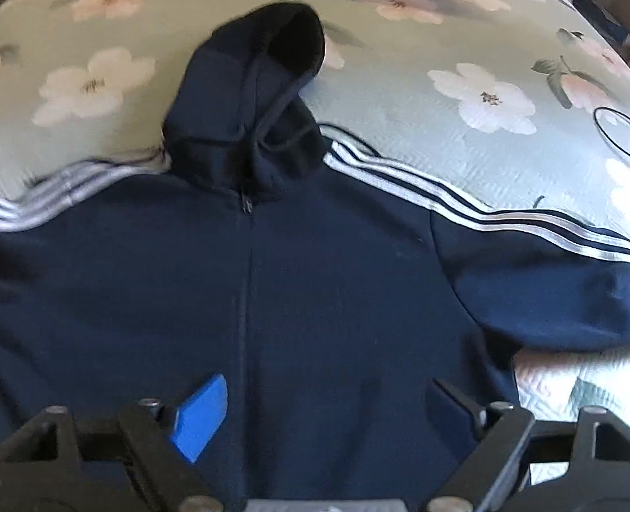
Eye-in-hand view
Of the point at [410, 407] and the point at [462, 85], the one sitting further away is the point at [462, 85].
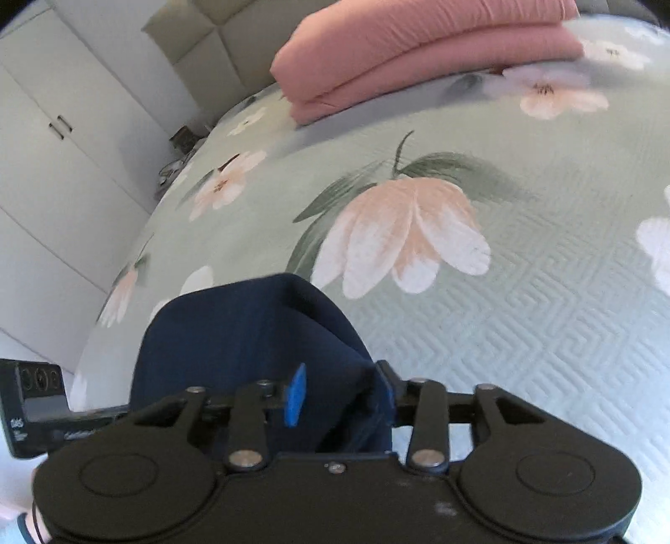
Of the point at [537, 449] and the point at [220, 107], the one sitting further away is the point at [220, 107].
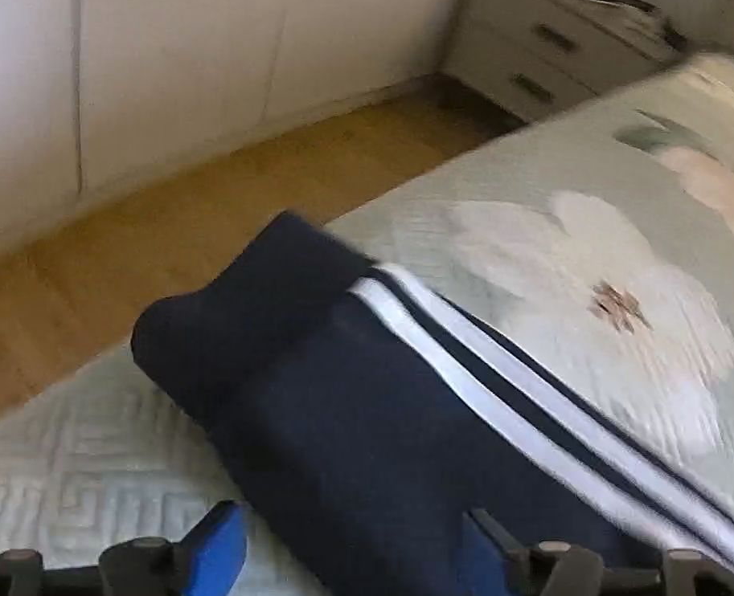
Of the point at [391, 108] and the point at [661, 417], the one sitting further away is the point at [391, 108].
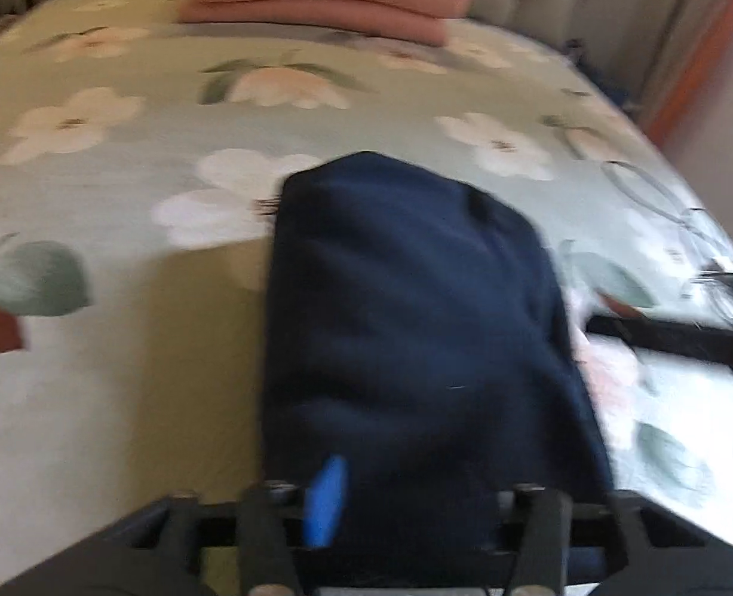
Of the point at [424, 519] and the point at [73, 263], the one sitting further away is the point at [73, 263].
